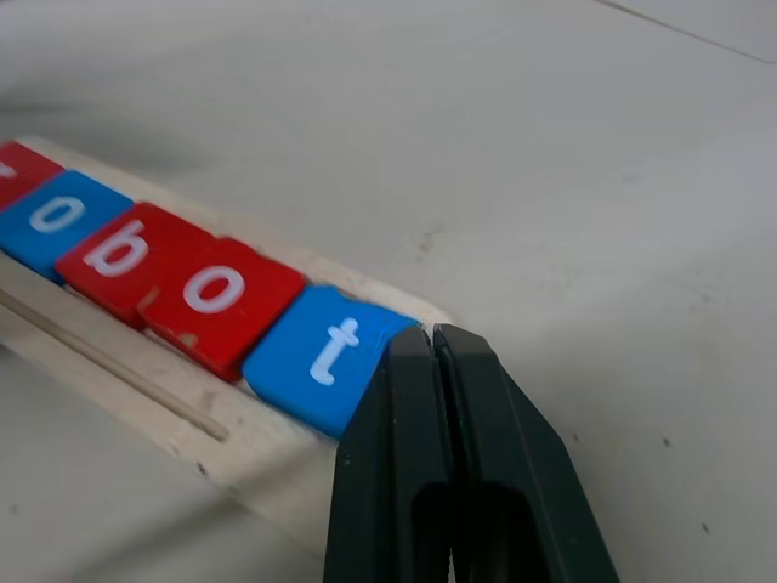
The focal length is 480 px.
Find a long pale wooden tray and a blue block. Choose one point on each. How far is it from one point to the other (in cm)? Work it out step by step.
Long pale wooden tray: at (251, 450), depth: about 10.0 cm
Blue block: at (311, 367), depth: about 10.4 cm
Gap in the image plane: about 2.0 cm
Depth gap = 10.4 - 10.0 = 0.4 cm
Distance = sqrt(gap in the image plane^2 + depth gap^2) = sqrt(2.0^2 + 0.4^2) = 2.0 cm
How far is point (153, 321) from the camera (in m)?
0.113
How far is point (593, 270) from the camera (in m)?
0.129
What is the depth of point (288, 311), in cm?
11.4
